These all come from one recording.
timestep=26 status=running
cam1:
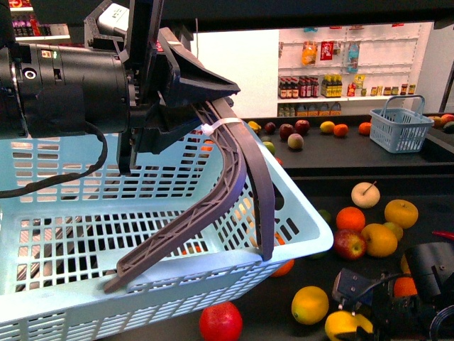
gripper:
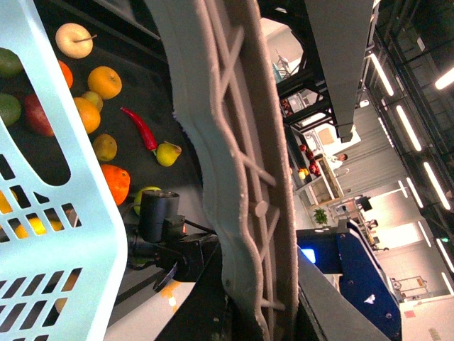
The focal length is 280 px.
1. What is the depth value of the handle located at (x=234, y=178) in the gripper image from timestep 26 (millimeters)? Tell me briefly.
About 60 mm.
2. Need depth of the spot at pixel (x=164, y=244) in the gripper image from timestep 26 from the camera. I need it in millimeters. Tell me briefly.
It's roughly 439 mm from the lens.
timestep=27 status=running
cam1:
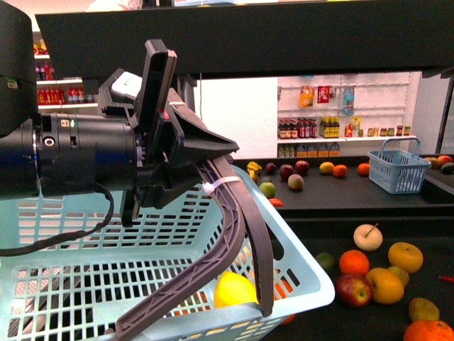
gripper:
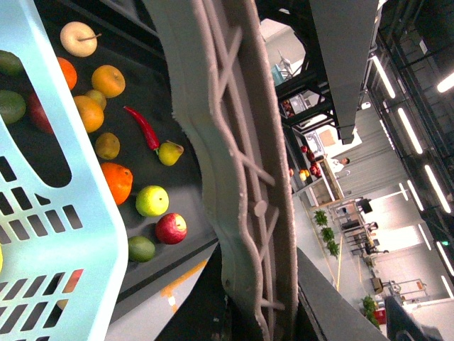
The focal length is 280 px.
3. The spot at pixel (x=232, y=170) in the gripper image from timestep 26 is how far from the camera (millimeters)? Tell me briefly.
It's about 60 mm away.
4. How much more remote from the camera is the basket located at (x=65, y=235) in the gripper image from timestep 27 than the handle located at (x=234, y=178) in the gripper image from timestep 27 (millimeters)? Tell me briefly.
It's 181 mm farther away.
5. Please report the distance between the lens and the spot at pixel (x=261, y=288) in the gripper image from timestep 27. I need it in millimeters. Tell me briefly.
That's 63 mm.
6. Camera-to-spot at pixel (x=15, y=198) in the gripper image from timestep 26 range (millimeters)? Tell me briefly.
247 mm, roughly.
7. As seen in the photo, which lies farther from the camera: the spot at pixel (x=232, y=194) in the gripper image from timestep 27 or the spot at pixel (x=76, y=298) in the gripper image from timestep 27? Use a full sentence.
I'd go with the spot at pixel (x=76, y=298) in the gripper image from timestep 27.
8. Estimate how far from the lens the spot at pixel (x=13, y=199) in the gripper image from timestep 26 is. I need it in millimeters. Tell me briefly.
Roughly 243 mm.
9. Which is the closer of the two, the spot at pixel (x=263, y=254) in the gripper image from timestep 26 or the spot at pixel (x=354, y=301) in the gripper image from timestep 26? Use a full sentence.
The spot at pixel (x=263, y=254) in the gripper image from timestep 26 is in front.
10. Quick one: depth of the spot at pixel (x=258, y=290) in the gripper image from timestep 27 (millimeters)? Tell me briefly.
Its depth is about 62 mm.
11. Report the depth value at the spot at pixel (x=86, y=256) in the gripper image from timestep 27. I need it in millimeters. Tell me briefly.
232 mm from the camera.
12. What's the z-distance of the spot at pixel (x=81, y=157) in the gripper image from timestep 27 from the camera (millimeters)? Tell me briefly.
Maybe 218 mm.
